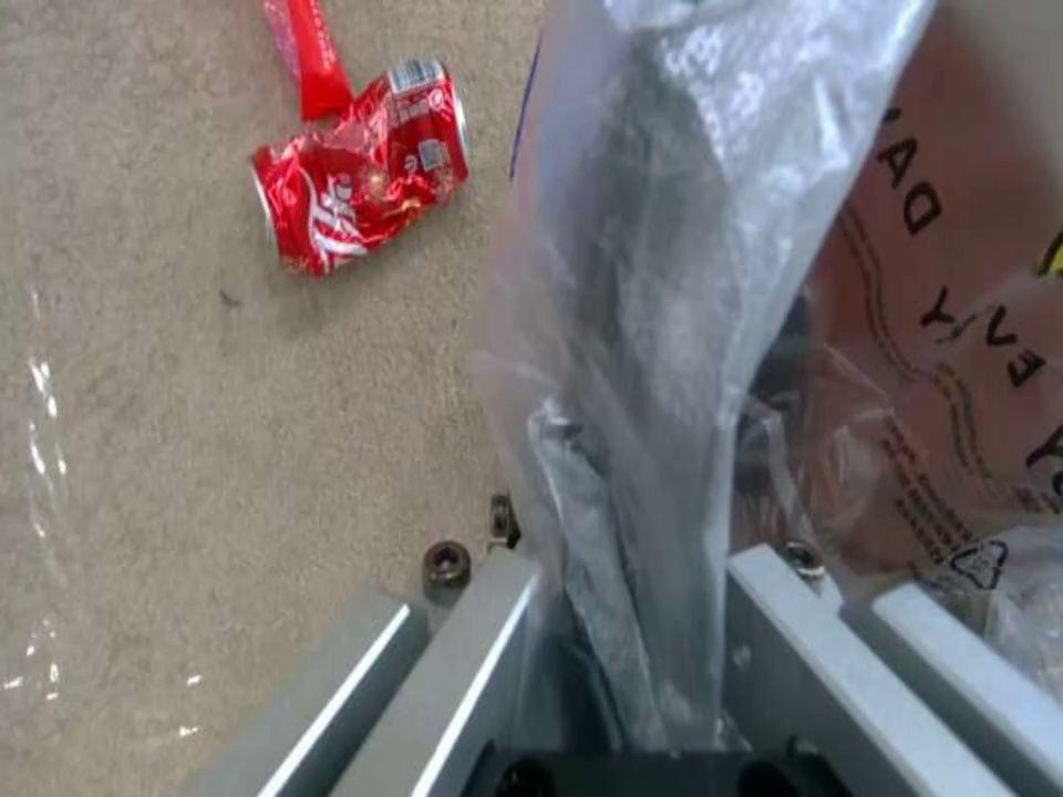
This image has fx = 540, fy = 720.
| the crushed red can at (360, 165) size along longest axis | 127 mm. |
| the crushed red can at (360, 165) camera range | 328 mm. |
